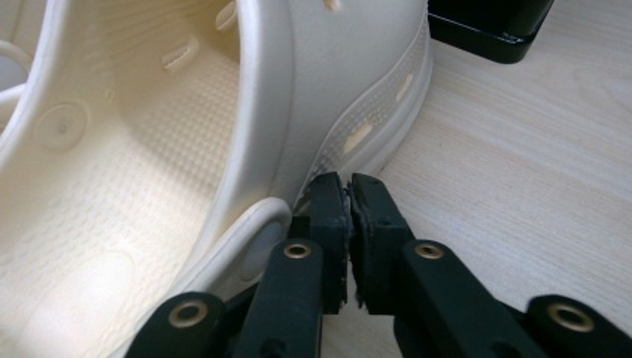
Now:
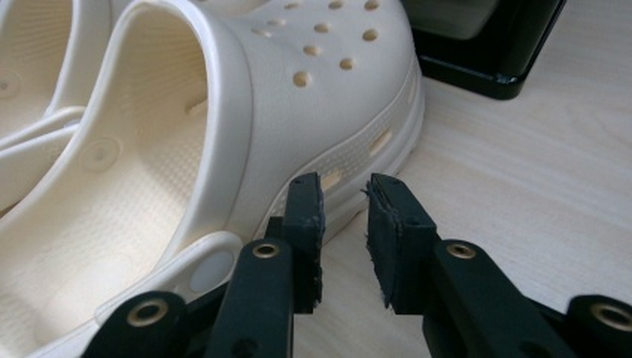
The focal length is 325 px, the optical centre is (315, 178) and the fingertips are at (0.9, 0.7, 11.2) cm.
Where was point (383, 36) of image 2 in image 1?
out of view
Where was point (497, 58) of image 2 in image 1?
[504, 17]
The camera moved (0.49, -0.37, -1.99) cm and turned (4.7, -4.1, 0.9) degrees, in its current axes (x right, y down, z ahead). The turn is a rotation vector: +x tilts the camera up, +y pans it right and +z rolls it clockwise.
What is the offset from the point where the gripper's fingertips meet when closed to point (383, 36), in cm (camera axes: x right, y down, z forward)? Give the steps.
Same point in image 1: out of view, so can't triangulate
Depth ≈ 13.9 cm
Right of the camera = (x - centre x) · depth / focal length = (383 - 315) · 13.9 / 325 = 2.9 cm
Down from the camera = (y - centre y) · depth / focal length = (36 - 178) · 13.9 / 325 = -6.1 cm
From the fingertips = (right, down, depth) - fingertips = (2.9, -6.1, 13.9) - (0.9, 0.7, 11.2) = (2.0, -6.8, 2.7) cm
Between the fingers? no
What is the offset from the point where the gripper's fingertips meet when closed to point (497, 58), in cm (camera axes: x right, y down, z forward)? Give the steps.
Same point in image 1: (504, 17)
Lens distortion: small
With the camera's turn undone = (504, 17) rotated by (-4.7, 4.1, -0.9) degrees = (526, 40)
Disparity in x = 526 - 497 = 29 px
Pixels from centre = 526 - 315 = 211 px
Depth = (focal length · move right - pixels from centre · move ahead) / disparity = (325 · 0.49 - 211 · (-1.99)) / 29 = (159.25 - (-419.89)) / 29 = 579.14 / 29 = 20.0 cm
Right of the camera = (x - centre x) · depth / focal length = (497 - 315) · 20.0 / 325 = 11.2 cm
Down from the camera = (y - centre y) · depth / focal length = (58 - 178) · 20.0 / 325 = -7.4 cm
From the fingertips = (right, down, depth) - fingertips = (11.2, -7.4, 20.0) - (0.9, 0.7, 11.2) = (10.3, -8.1, 8.8) cm
Between the fingers? no
